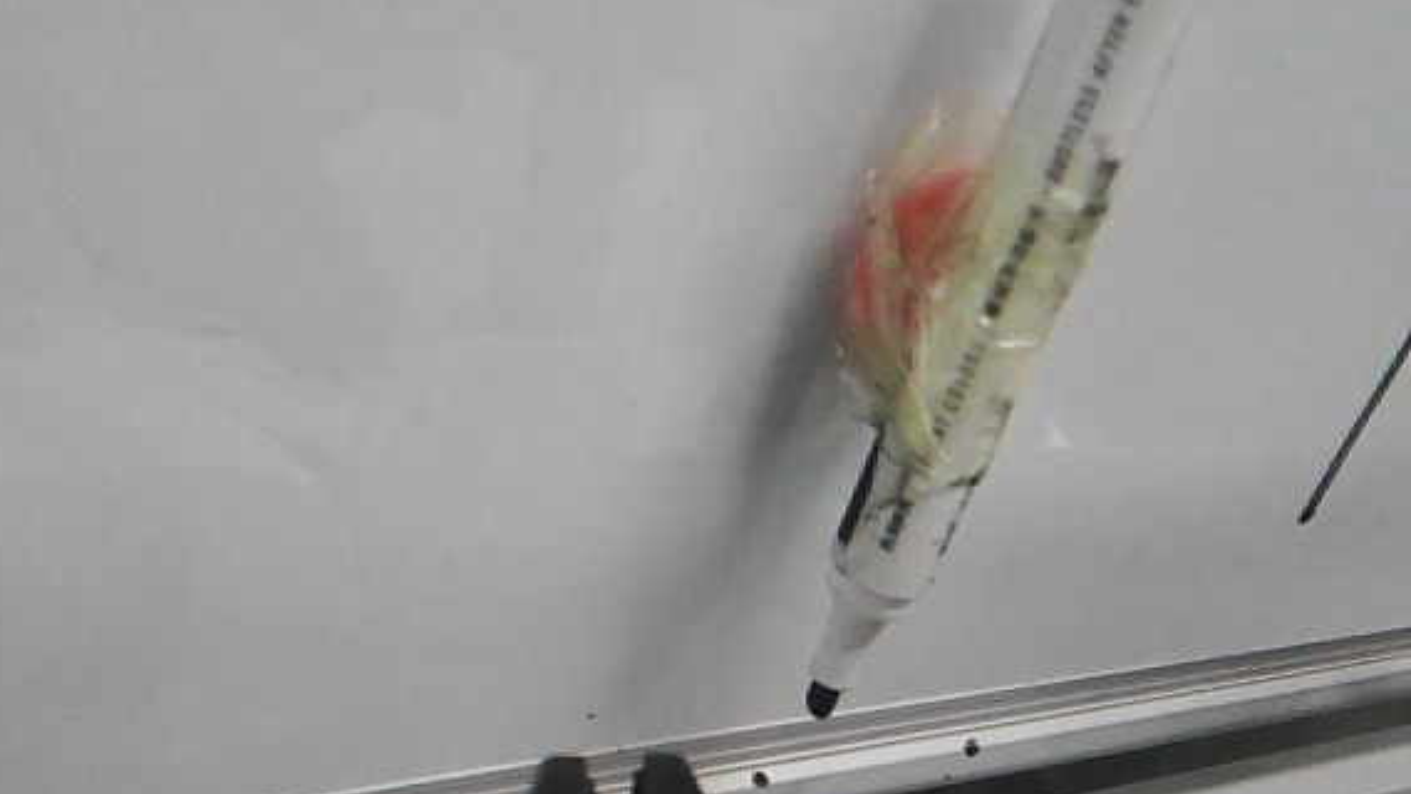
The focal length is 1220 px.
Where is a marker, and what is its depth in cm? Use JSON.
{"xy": [978, 236], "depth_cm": 14.9}
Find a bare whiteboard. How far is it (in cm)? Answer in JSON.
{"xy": [333, 403], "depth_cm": 14.7}
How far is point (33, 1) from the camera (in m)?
0.115
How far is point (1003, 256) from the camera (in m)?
0.147
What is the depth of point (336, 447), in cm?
15.0
